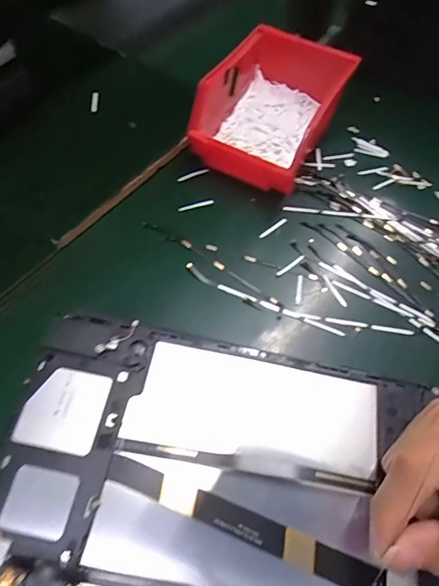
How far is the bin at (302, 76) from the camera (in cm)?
38.1
